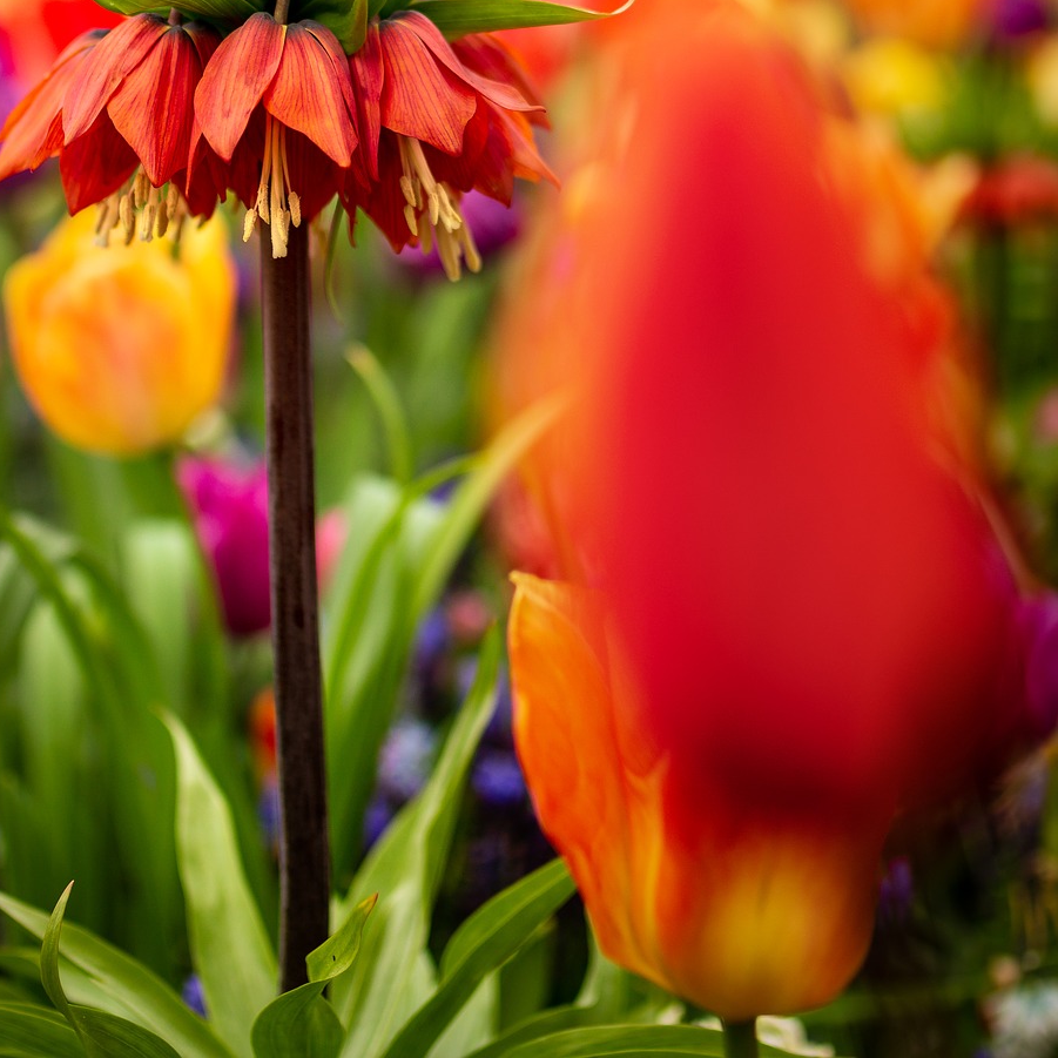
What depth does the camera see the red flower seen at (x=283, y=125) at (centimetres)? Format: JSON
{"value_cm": 56.7}
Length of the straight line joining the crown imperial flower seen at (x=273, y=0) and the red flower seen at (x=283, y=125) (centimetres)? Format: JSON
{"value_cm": 4.4}
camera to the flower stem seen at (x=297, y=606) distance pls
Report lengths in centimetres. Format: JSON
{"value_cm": 60.7}
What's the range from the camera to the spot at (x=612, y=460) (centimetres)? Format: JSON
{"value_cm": 37.3}
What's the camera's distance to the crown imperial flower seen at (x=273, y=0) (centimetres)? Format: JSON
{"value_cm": 58.8}
